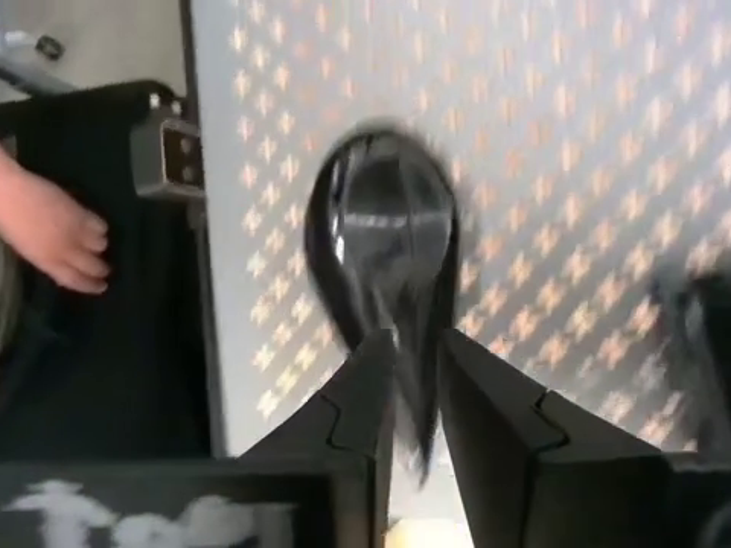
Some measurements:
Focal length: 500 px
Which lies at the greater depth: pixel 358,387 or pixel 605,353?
pixel 605,353
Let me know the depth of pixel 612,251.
0.137 metres
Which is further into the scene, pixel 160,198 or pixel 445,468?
pixel 160,198
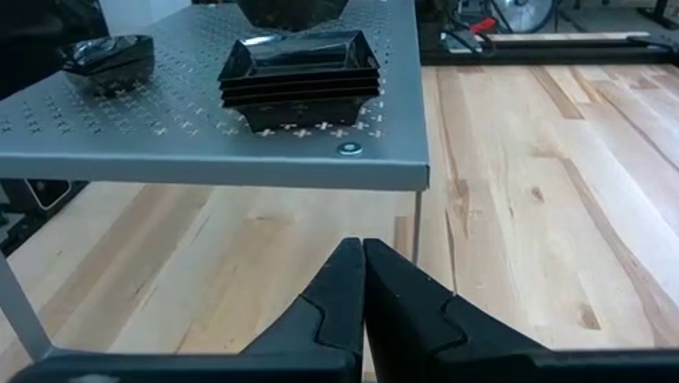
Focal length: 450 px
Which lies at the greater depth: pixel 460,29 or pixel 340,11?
pixel 460,29
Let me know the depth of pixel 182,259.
0.363 metres
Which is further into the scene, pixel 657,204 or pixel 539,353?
pixel 657,204
